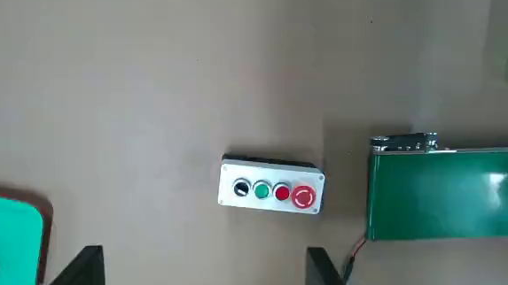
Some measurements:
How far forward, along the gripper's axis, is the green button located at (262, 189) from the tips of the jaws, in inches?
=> Roughly 15.5 in.
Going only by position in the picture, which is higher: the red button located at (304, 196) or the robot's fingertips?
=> The red button located at (304, 196).
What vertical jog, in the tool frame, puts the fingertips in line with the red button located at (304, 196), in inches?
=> Down: 3.4 in.
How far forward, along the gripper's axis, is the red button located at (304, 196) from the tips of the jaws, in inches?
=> Roughly 15.2 in.
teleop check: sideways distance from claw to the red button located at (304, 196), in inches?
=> Right: 5.0 in.
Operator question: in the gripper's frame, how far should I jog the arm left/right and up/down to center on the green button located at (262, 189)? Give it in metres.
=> Right: 0.061 m / down: 0.078 m.
